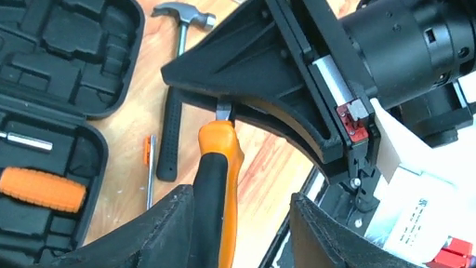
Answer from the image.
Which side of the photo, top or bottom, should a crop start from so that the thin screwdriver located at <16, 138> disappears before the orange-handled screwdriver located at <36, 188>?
Top.
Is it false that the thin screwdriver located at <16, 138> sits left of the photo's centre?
No.
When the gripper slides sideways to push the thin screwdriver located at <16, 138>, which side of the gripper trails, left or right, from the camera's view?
Right.
